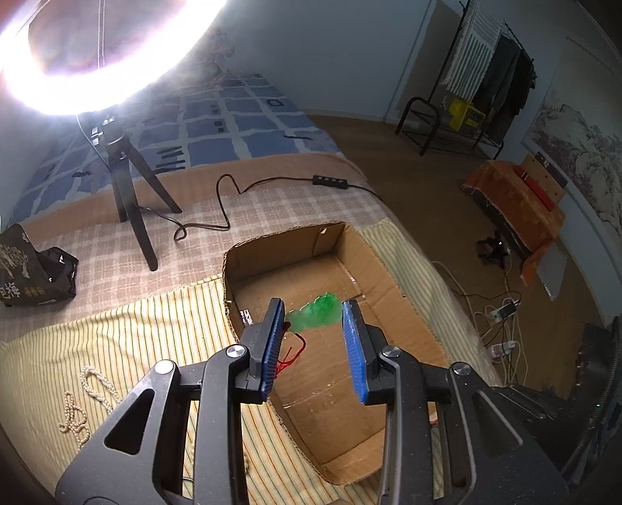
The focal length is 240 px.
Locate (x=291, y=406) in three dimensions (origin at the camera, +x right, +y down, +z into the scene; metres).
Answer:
(-0.021, 0.166, 0.205)

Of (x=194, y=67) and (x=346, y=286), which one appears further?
(x=194, y=67)

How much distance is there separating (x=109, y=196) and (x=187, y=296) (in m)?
0.288

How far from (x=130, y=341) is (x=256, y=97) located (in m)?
0.921

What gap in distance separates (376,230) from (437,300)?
0.153 metres

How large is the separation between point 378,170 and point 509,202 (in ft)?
2.840

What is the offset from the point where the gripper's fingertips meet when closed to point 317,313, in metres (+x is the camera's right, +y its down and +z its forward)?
(0.003, 0.001, -0.009)

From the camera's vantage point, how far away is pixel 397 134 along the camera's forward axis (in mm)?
1707

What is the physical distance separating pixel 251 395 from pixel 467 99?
2.225m

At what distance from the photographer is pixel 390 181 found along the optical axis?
3.918ft

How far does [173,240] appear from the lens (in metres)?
0.310

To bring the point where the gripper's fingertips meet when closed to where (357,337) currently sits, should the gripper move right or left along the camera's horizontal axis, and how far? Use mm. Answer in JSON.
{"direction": "right", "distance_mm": 18}

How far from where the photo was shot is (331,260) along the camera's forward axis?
0.335 metres

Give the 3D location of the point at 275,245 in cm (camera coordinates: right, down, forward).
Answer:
(-4.2, 0.0, 27.9)

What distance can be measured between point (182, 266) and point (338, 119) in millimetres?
1718

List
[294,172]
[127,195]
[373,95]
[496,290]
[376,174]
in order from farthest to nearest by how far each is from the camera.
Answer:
[373,95] > [376,174] > [496,290] > [294,172] > [127,195]

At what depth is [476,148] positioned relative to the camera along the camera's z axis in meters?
2.333

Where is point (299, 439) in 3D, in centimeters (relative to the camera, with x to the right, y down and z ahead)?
(-1.1, 18.3, 17.0)

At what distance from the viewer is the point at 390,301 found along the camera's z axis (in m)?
0.271

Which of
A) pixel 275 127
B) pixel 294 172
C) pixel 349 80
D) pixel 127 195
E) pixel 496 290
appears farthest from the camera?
pixel 349 80

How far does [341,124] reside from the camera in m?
1.590

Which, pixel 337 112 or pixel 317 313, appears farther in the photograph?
pixel 337 112

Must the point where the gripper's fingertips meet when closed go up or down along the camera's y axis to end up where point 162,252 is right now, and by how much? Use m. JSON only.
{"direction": "up", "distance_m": 0.024}

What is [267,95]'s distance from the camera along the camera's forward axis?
0.842 metres

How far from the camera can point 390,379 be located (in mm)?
65

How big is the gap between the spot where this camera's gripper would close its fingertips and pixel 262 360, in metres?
0.062
